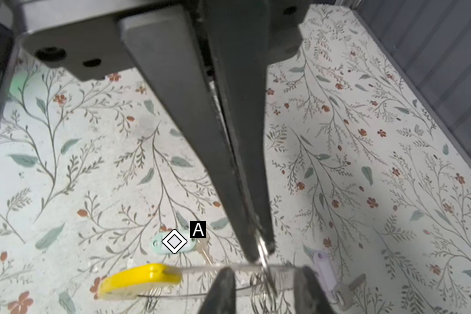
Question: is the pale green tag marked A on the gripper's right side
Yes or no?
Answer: no

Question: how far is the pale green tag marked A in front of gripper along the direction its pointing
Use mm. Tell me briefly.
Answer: 178 millimetres more.

